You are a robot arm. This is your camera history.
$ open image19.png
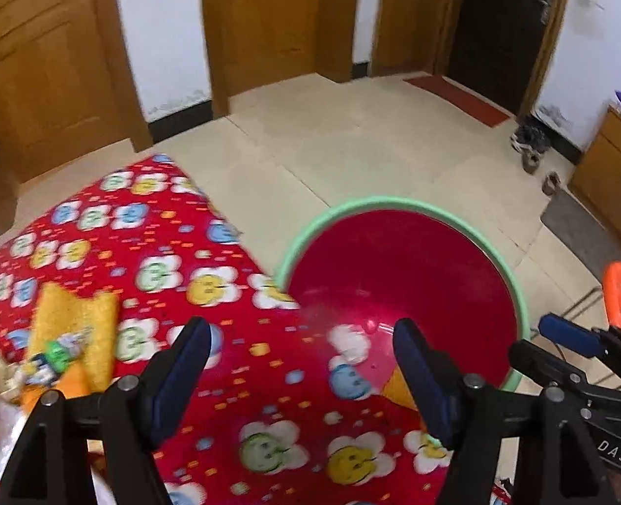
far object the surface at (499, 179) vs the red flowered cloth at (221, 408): surface at (499, 179)
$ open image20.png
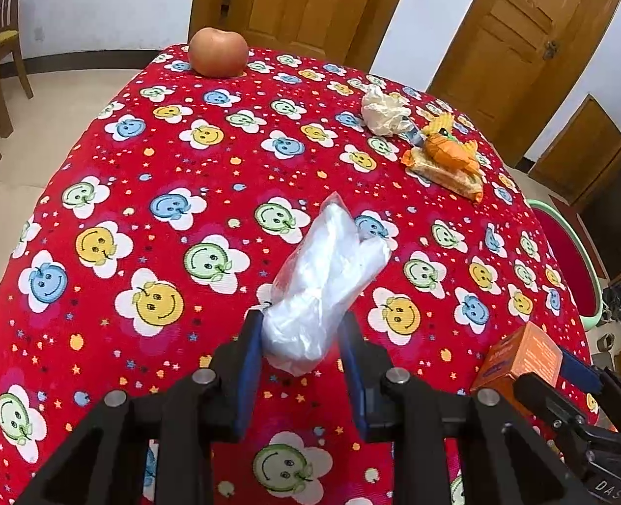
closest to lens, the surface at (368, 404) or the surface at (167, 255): surface at (368, 404)
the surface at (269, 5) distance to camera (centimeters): 128.9
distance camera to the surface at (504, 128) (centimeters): 179.7
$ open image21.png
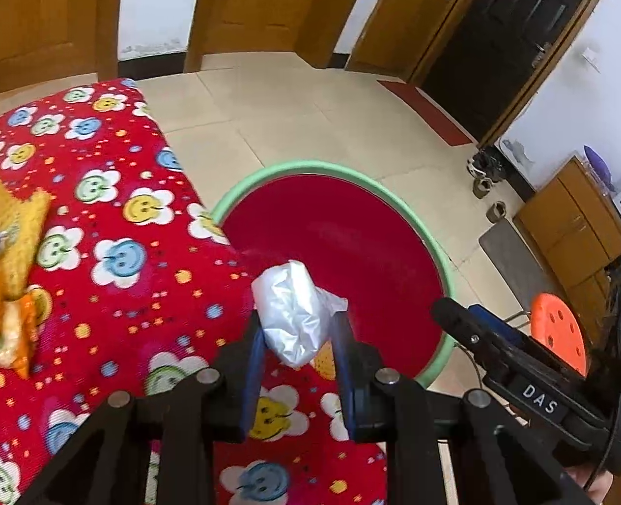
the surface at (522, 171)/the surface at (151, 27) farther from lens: surface at (522, 171)
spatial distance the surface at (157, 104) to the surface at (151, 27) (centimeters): 39.0
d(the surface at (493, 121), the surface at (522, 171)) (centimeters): 44.9
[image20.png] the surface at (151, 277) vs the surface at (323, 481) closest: surface at (323, 481)
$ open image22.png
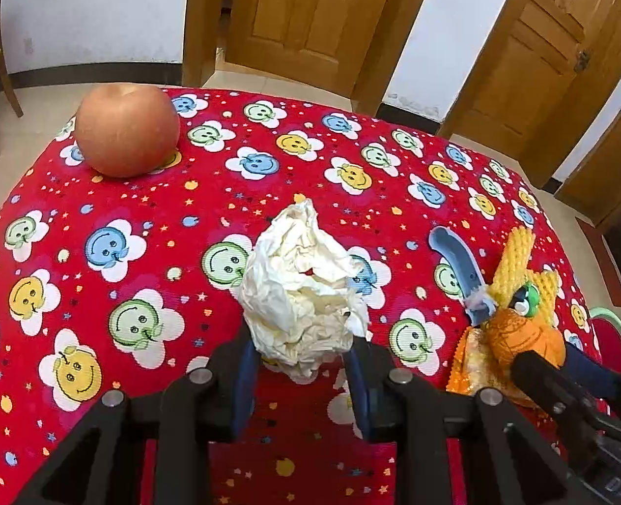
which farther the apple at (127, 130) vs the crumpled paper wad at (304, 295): apple
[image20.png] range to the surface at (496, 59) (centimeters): 137.7
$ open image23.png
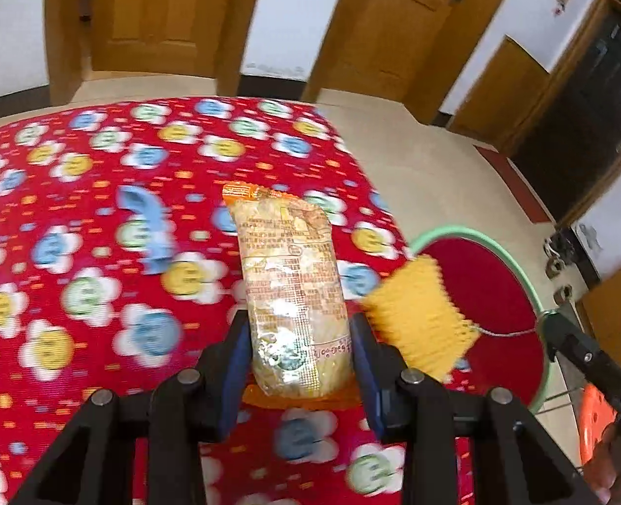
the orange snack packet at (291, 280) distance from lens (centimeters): 11.4
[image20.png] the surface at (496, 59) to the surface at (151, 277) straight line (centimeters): 217.9
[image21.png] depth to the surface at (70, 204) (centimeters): 16.8
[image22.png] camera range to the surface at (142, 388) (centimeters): 11.1
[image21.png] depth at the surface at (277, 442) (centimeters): 14.2
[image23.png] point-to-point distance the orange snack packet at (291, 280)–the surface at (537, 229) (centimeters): 216.7
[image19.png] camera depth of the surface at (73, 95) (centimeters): 98.0
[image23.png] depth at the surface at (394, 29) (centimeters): 139.9
